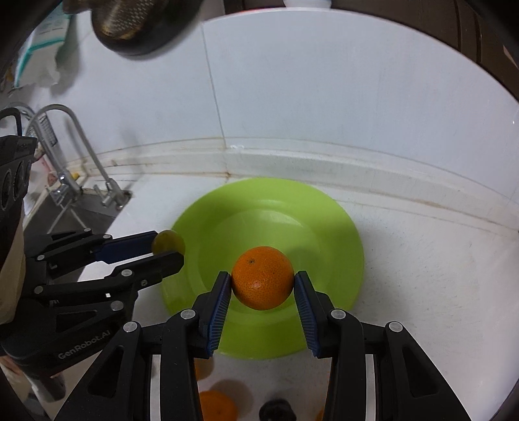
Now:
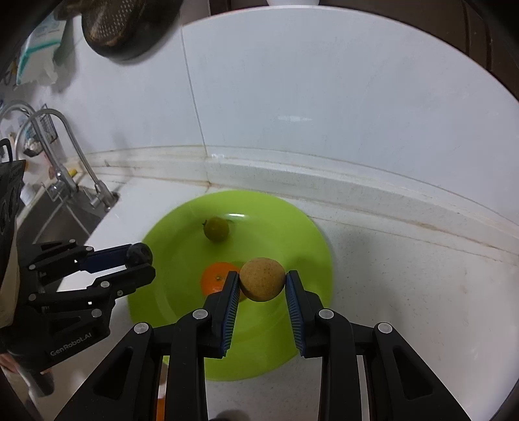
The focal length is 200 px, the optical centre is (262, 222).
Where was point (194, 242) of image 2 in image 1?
[224, 229]
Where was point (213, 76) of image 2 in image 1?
[235, 70]
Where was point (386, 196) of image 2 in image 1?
[396, 177]
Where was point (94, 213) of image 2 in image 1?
[104, 212]
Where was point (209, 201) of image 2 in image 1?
[234, 189]
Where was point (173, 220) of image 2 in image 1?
[199, 209]
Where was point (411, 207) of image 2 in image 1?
[418, 186]
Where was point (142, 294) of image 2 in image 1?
[176, 284]
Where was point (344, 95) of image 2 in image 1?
[358, 88]
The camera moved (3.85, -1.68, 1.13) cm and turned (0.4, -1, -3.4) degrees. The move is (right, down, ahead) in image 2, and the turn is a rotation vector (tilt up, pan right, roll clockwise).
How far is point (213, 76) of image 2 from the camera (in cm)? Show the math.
In image 1: (235, 70)
Lens distortion: too large to triangulate
Depth by eye ≈ 18.3 cm
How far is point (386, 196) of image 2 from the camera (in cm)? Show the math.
In image 1: (396, 177)
Lens distortion: too large to triangulate
Depth by eye ≈ 21.6 cm
